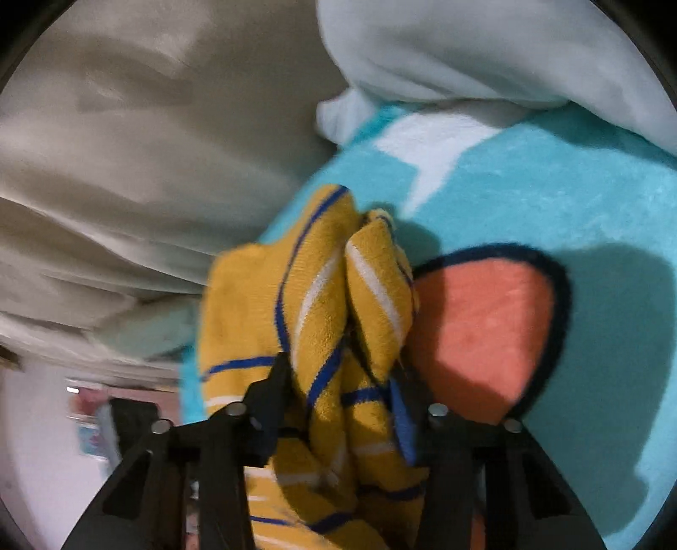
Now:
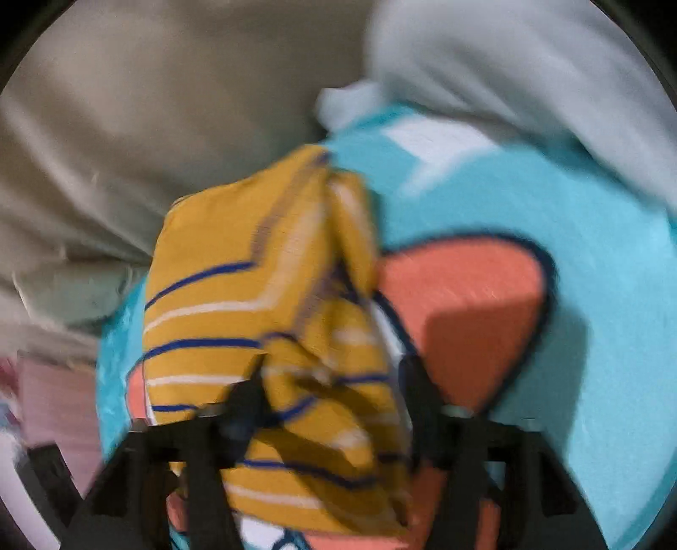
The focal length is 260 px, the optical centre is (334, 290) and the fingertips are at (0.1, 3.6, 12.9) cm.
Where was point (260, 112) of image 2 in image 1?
[262, 148]
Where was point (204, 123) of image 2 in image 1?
[214, 175]
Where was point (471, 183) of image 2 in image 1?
[470, 186]
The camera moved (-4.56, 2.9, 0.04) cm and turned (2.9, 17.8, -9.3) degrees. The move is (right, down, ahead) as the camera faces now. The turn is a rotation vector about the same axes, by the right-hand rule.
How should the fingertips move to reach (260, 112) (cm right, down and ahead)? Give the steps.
Same point in image 1: (262, 148)
Lens distortion: too large to triangulate
Depth by eye ≈ 21.8 cm
Right of the camera ≈ -7.8 cm
Down from the camera ≈ -18.7 cm
From the fingertips = (right, down, depth) - fingertips = (-7.8, -18.7, 21.8) - (0.1, 3.6, 12.9) = (-7.9, -22.3, 8.9) cm
If I closed now, would that point be between the fingertips? no
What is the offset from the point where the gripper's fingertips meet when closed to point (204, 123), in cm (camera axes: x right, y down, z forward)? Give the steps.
Same point in image 1: (214, 175)
Lens distortion: too large to triangulate
Depth by eye ≈ 20.7 cm
Right of the camera ≈ -13.8 cm
Down from the camera ≈ -17.7 cm
From the fingertips = (right, down, depth) - fingertips = (-13.8, -17.7, 20.7) - (0.1, 3.6, 12.9) = (-13.9, -21.3, 7.8) cm
If I closed now, would that point be between the fingertips? no
